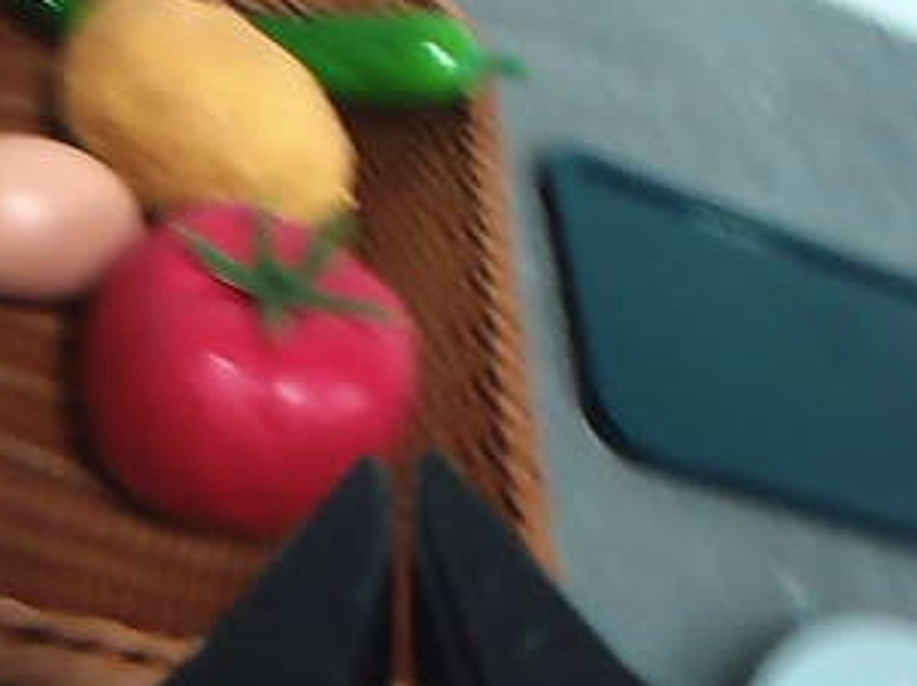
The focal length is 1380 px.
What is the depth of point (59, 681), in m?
0.26
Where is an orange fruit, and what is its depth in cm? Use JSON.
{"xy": [207, 98], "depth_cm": 39.0}
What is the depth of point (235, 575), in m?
0.35
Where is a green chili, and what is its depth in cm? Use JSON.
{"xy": [374, 59], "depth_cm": 45.3}
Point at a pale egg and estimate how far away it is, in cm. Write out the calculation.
Location: (19, 217)
Endpoints: (25, 135), (25, 298)
Size in the image = 298 - 135 = 163 px
Actual size ≈ 4.3 cm
Depth = focal length * actual size / size in the image = 1380 * 4.3 / 163 = 36.4 cm
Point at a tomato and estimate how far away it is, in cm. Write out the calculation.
Location: (247, 377)
Endpoints: (124, 485), (352, 258)
Size in the image = sqrt((352 - 124)^2 + (485 - 258)^2) = 322 px
Actual size ≈ 7.7 cm
Depth = focal length * actual size / size in the image = 1380 * 7.7 / 322 = 33.0 cm
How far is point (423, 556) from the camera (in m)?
0.11
